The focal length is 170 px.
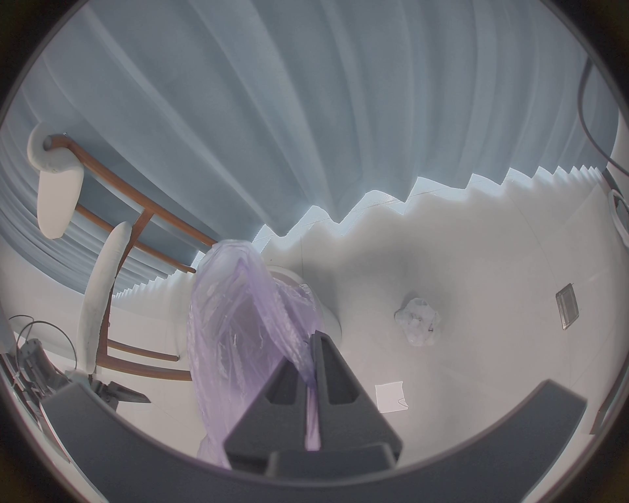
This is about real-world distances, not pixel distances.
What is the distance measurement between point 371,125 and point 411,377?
60.1cm

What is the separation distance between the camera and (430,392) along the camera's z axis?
0.859 feet

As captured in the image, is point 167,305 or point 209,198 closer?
point 209,198

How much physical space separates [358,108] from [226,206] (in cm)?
46.0

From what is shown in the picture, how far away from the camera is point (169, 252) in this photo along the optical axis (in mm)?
620

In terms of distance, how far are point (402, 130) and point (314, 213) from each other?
1.317 ft

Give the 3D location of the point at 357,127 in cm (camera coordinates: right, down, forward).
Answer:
(10.5, -30.4, 35.2)

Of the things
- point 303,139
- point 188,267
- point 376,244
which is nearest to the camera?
point 303,139

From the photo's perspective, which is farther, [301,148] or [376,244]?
[376,244]

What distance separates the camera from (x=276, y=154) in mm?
400

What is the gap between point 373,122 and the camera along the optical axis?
1.069 ft

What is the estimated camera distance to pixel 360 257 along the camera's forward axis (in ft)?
1.614

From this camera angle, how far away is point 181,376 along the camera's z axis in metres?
0.313

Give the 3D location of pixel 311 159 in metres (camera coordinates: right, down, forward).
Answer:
(-0.007, -0.202, 0.344)

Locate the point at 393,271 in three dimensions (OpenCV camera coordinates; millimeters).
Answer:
(217, 53, 438)

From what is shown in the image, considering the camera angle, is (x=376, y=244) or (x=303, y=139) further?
(x=376, y=244)

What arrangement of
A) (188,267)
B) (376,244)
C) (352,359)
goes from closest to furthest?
(352,359), (376,244), (188,267)

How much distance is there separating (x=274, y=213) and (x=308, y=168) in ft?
0.567

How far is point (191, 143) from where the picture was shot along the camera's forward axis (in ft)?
0.923

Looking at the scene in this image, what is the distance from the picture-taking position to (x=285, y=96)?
0.225 meters

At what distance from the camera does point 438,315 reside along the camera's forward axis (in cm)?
27.7

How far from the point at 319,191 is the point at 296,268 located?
0.837 ft

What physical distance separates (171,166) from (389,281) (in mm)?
646
